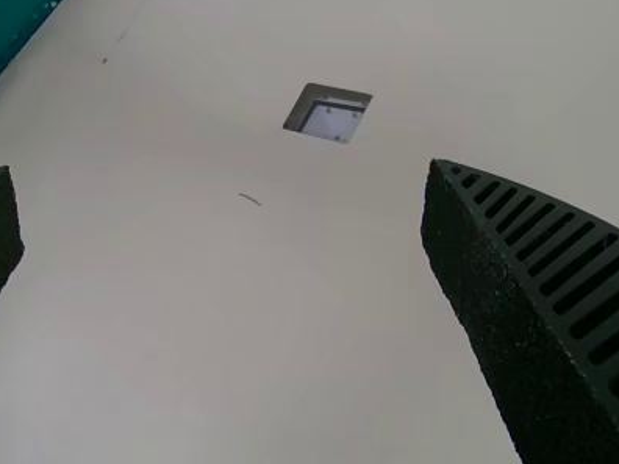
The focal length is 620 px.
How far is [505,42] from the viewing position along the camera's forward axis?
49.6cm

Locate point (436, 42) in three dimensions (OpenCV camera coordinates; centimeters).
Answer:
(10.6, -15.9, 51.5)

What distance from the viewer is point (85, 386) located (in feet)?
1.46

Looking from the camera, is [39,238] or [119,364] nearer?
[119,364]

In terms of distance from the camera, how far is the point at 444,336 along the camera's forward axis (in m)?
0.40

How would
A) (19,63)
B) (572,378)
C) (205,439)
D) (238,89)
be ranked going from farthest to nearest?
(19,63) > (238,89) > (205,439) > (572,378)

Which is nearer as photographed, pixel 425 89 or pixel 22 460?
pixel 22 460

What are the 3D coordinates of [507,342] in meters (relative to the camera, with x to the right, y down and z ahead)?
(0.027, 0.015, 0.087)

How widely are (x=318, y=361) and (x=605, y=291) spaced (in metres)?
0.35

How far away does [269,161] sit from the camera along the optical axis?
19.71 inches

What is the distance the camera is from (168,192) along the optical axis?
20.16 inches

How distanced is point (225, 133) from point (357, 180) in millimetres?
130

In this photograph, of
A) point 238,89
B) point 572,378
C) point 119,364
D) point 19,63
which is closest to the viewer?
point 572,378

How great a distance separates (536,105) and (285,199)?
0.656 feet

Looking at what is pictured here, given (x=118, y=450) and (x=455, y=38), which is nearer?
(x=118, y=450)

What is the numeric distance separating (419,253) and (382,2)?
256 mm

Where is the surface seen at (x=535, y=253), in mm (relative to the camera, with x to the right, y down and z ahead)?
(30, 3, 86)

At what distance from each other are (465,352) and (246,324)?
0.15 m

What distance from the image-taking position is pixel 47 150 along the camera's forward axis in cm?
57.6

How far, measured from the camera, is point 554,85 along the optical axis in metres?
0.47

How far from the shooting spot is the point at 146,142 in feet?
1.79

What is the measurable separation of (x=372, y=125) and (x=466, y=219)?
1.325 ft

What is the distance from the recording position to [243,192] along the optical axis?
492 mm
